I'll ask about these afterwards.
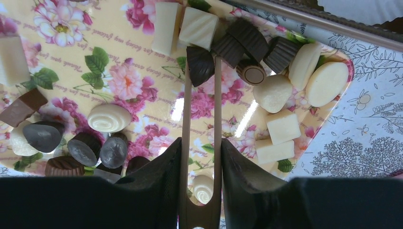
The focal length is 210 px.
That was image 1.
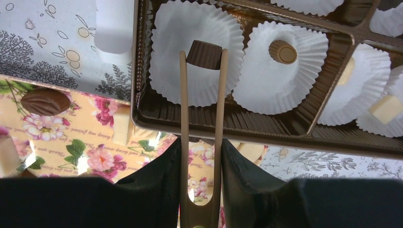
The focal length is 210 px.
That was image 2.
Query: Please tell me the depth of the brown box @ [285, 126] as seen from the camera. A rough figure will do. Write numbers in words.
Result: Twenty centimetres
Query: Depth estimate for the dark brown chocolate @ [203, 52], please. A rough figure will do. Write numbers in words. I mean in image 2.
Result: Fourteen centimetres
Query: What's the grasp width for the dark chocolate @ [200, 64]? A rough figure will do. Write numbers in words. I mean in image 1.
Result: Two centimetres
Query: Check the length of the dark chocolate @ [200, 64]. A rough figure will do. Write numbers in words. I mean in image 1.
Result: Three centimetres
